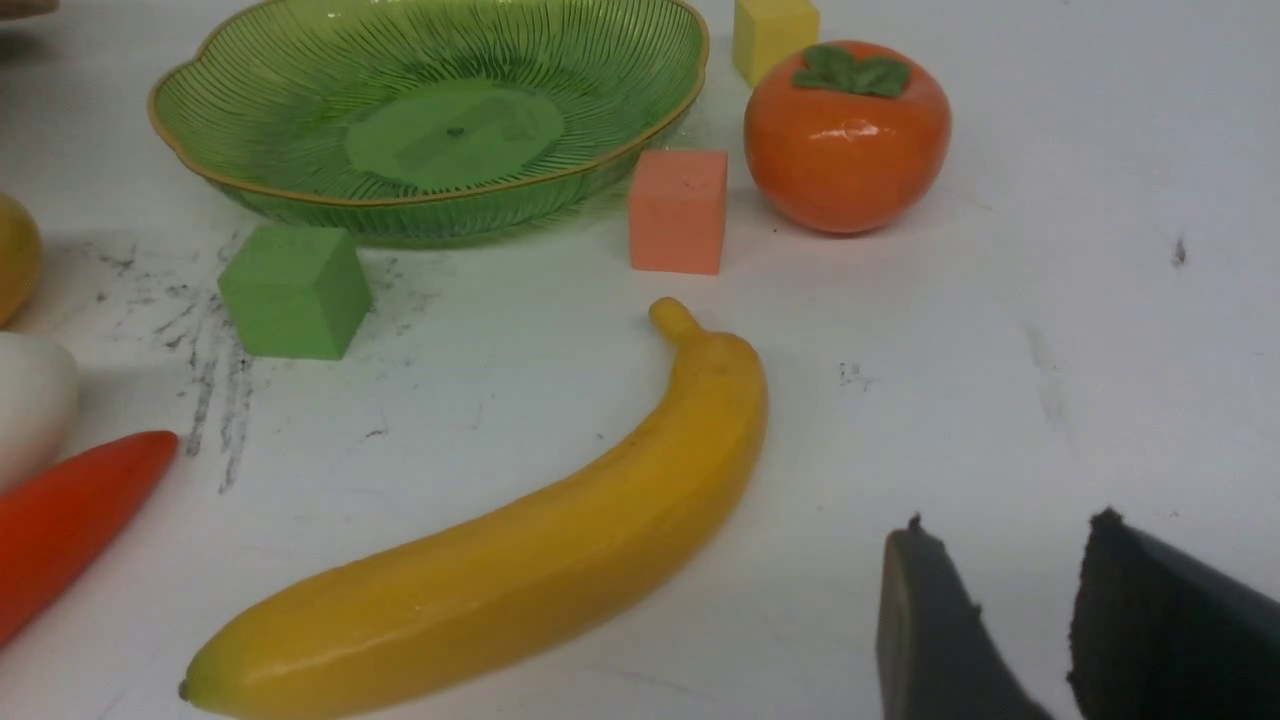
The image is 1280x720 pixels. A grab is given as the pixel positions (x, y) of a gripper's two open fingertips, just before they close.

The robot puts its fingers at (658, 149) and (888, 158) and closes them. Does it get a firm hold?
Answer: No

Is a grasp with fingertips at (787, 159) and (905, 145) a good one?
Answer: No

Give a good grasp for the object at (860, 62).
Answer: [[727, 142], [960, 147]]

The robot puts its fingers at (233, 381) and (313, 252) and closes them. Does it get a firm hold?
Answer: No

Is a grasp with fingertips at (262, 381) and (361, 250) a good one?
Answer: No

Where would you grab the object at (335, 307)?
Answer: [[208, 324], [406, 295]]

